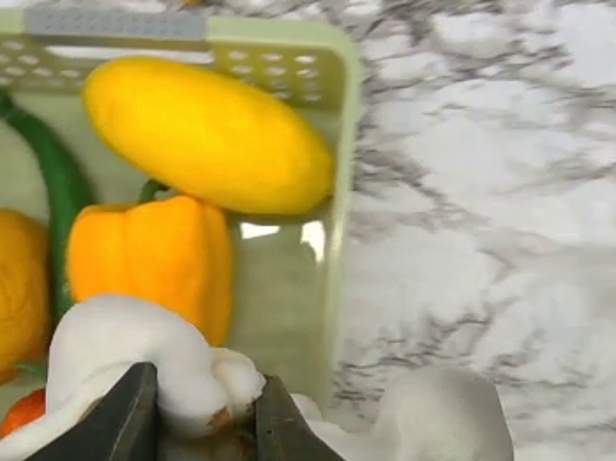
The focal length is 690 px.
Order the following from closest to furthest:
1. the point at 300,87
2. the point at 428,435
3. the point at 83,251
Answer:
the point at 428,435 < the point at 83,251 < the point at 300,87

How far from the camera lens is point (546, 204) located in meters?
0.358

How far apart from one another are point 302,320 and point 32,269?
0.137 m

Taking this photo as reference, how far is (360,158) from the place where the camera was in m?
0.364

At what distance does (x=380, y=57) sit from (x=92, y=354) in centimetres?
26.2

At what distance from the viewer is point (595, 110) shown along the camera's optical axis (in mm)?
360

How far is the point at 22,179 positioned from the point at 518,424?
0.292 m

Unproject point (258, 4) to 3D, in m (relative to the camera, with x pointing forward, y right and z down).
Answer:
(0.374, -0.027, -0.117)

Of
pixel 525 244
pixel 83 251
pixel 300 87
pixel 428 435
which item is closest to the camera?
pixel 428 435

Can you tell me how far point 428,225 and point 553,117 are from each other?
8.0 cm

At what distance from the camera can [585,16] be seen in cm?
36.4

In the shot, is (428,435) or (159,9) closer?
(428,435)

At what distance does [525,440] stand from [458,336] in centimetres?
6.1

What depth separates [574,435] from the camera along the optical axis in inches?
13.68

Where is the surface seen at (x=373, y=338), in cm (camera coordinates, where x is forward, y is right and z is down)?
(35.6, 3.3, 5.6)

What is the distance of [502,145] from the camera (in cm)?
36.1

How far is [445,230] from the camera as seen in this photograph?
0.359 m

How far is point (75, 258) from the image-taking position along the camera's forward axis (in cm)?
29.9

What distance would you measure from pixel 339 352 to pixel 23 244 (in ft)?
0.547

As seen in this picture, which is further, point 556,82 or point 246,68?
point 556,82

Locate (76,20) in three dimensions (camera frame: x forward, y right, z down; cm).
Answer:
(29.2, -9.8, -8.8)

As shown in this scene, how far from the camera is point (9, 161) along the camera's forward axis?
1.223ft

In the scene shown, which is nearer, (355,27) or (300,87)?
(300,87)
